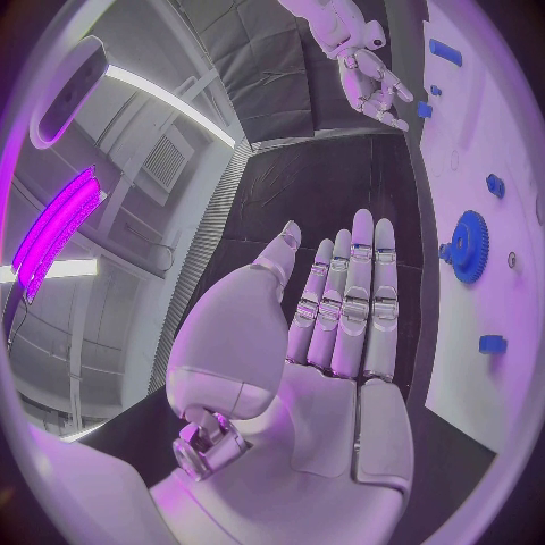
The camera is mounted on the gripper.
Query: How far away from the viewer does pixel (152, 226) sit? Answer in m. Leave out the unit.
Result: 1.74
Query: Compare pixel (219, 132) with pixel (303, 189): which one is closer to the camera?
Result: pixel (303, 189)
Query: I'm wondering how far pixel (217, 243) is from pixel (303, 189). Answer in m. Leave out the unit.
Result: 0.80
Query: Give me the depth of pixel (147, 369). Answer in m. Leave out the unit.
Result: 1.27
